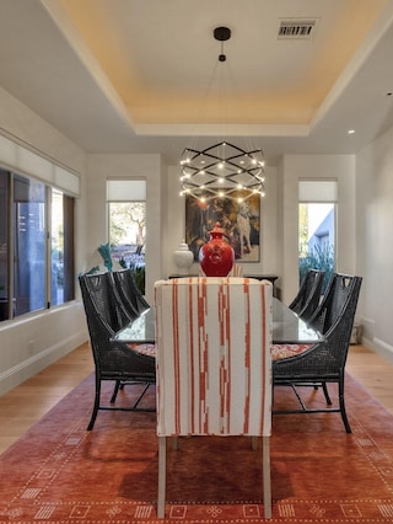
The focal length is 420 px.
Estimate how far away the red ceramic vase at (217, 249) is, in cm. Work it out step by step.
Edges: (217, 221), (215, 277)
Actual size ≈ 38.4 cm
Apparent size = sqrt((217 - 215)^2 + (277 - 221)^2) = 56 px
Distance = focal length * actual size / apparent size = 420 * 38.4 / 56 = 288.0 cm
